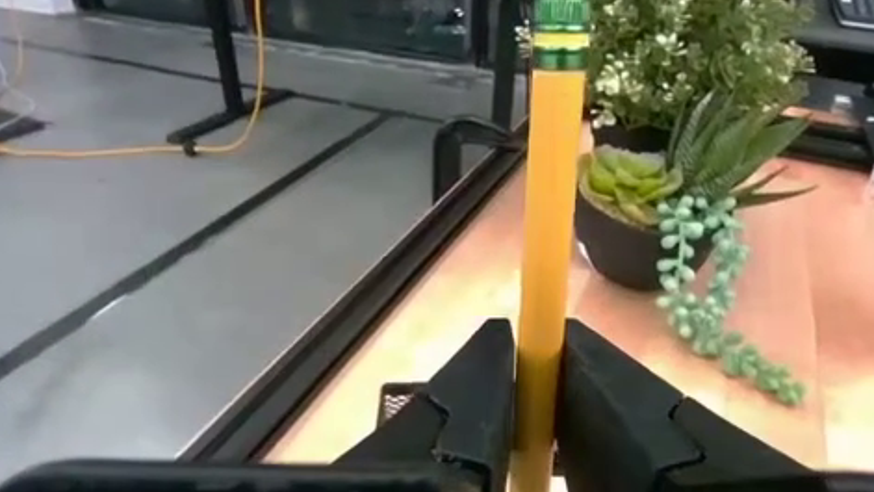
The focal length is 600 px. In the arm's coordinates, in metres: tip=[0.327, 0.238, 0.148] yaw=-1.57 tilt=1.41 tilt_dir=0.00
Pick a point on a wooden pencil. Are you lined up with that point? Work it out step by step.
Wooden pencil: pixel (548, 142)
Spot straight below the gripper: (532, 344)
Error right in the image ≈ -0.001 m
Error up in the image ≈ -0.007 m, ignoring height (the point only appears above the landing spot because of the viewpoint)
Image right, in the arm's axes = (cos(yaw), sin(yaw)) = (cos(-1.57), sin(-1.57)) = (0.001, -1.000)
Image up, in the arm's axes = (-sin(yaw), cos(yaw)) = (1.000, 0.001)
Move = error right × image right + error up × image up = -0.001 × (0.001, -1.000) + (-0.007) × (1.000, 0.001) = (-0.007, 0.001) m
Goal = tip + move = (0.327, 0.238) + (-0.007, 0.001) = (0.320, 0.239) m
Length of the move = √((-0.007)² + 0.001²) = 0.007 m
Lined up (within 0.02 m)? 0.007 < 0.02, so yes
